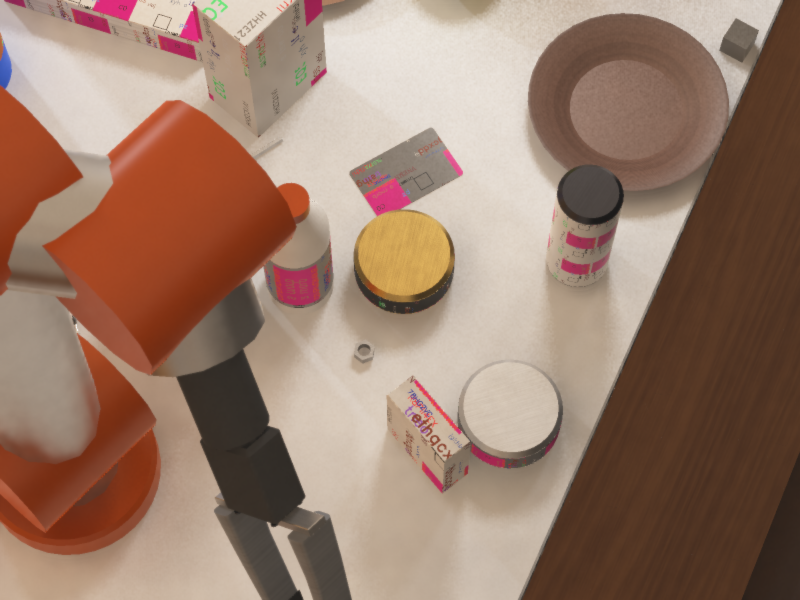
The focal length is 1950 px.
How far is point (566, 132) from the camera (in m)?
1.70
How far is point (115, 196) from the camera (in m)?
1.07
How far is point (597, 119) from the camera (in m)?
1.71
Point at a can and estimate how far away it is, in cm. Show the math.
Location: (584, 225)
Opposite edges: (552, 219), (615, 232)
Size in pixels = sqrt((615 - 552)^2 + (232 - 219)^2) = 64 px
True size: about 5.1 cm
Distance = focal length * true size / size in pixels = 1950 * 5.1 / 64 = 155.4 cm
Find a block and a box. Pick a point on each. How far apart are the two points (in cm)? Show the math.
Block: at (739, 40), depth: about 171.9 cm
Box: at (260, 55), depth: about 159.6 cm
Difference in the image plane: about 41.5 cm
Depth difference = 171.9 - 159.6 = 12.3 cm
Total distance = sqrt(difference in the image plane^2 + depth difference^2) = sqrt(41.5^2 + 12.3^2) = 43.3 cm
